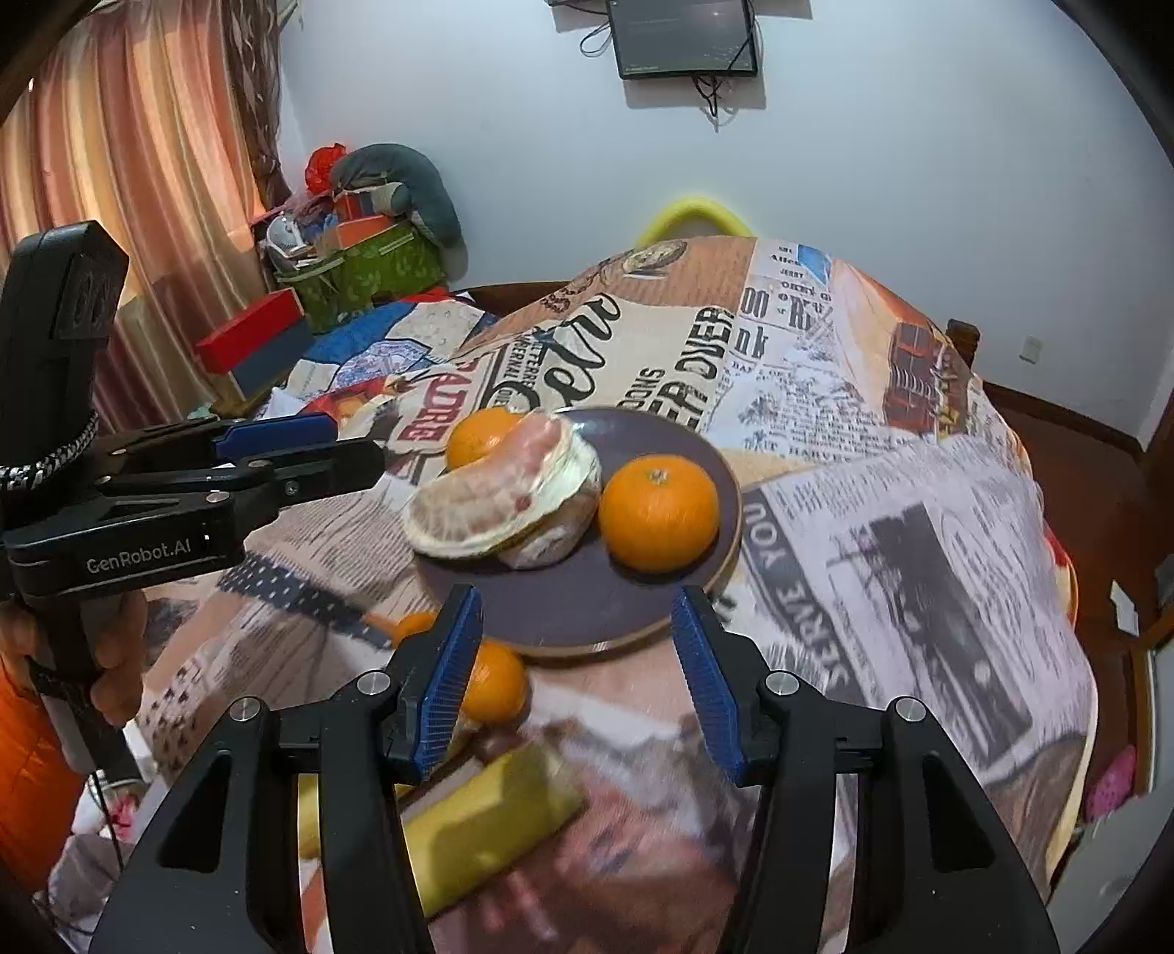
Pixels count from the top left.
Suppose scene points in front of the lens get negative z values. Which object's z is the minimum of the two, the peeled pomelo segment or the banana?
the peeled pomelo segment
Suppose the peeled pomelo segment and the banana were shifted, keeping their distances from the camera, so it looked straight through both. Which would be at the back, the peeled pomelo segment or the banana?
the peeled pomelo segment
